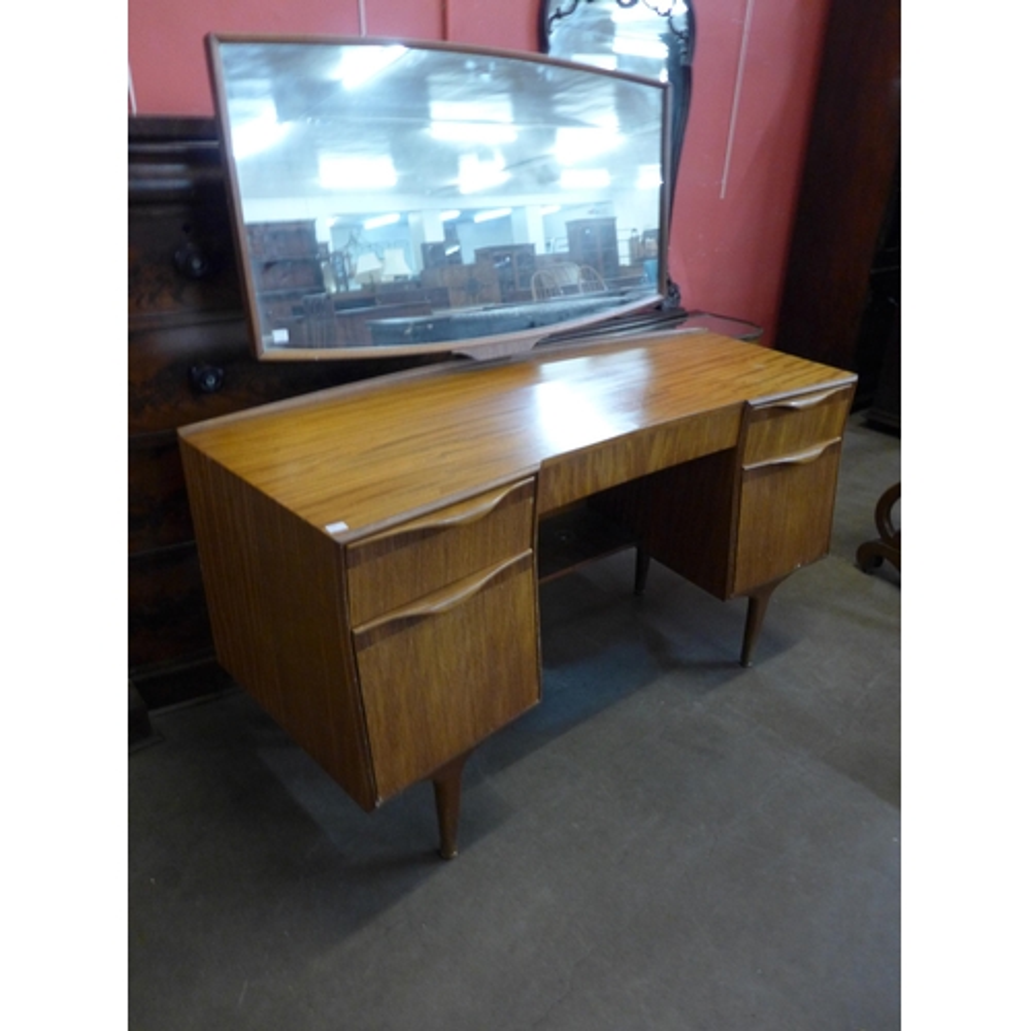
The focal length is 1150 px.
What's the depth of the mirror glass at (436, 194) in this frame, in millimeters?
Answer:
2698 millimeters
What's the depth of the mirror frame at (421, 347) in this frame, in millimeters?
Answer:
2748 millimeters
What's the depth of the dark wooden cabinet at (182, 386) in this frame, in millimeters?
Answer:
2629 millimeters
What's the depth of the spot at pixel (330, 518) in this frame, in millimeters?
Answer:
2105 millimeters
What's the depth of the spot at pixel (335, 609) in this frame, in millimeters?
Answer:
2126 millimeters
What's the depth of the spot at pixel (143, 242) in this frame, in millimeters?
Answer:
2497 millimeters
